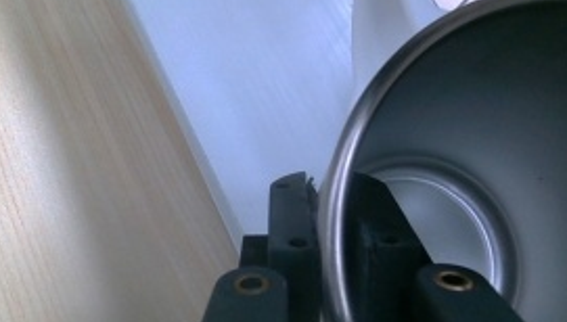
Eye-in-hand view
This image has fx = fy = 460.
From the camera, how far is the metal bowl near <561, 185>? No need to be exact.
Approx. 14 cm
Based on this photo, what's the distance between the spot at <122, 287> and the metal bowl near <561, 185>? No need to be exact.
Approx. 15 cm
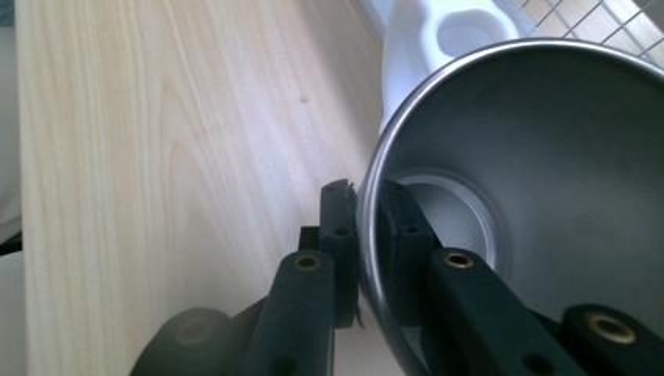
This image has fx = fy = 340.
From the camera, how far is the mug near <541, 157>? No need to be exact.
Approx. 12 cm
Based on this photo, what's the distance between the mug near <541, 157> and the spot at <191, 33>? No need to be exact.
Approx. 22 cm
